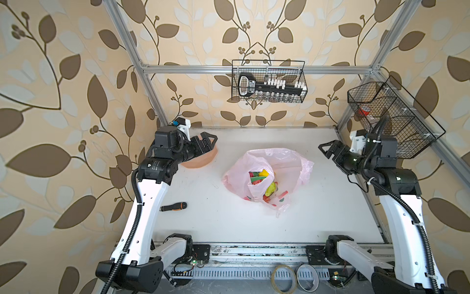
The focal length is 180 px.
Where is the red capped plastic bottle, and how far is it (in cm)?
(365, 109), 89.3 cm
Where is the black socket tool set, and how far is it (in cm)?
(289, 92), 86.6 cm
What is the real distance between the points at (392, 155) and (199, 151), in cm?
54.4
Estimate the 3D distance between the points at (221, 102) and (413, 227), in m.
0.98
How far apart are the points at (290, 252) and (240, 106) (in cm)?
82.1
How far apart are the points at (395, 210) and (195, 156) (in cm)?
55.7
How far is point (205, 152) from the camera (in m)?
0.61
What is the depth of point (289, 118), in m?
1.21
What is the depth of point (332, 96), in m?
1.08
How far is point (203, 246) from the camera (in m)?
0.78
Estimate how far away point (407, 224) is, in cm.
38.8
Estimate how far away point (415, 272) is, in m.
0.36
